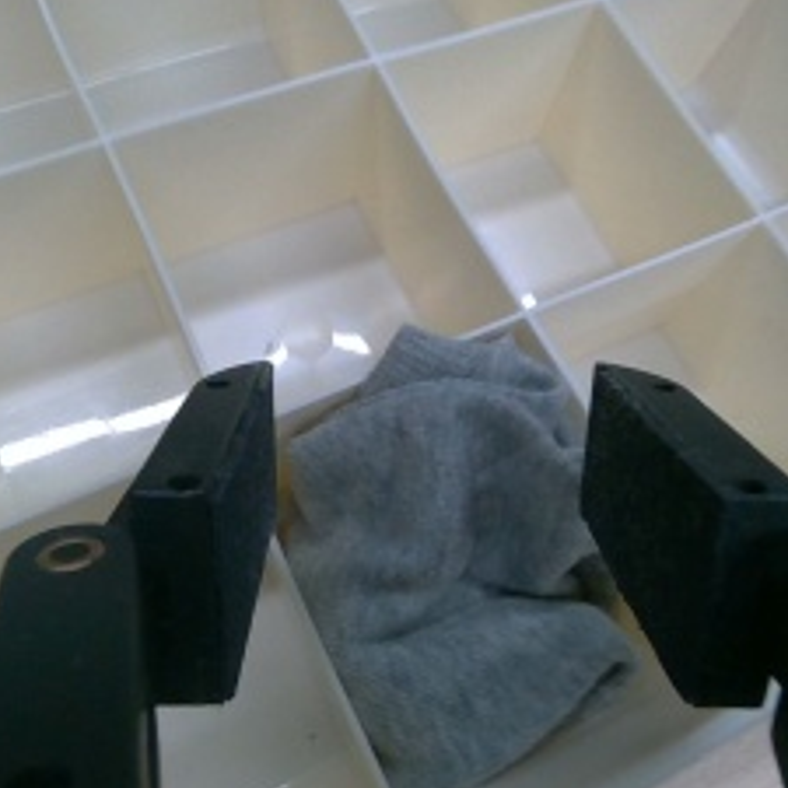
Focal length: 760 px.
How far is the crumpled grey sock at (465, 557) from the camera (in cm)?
11.6
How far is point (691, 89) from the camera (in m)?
0.221
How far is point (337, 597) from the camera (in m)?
0.123
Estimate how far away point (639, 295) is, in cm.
16.0
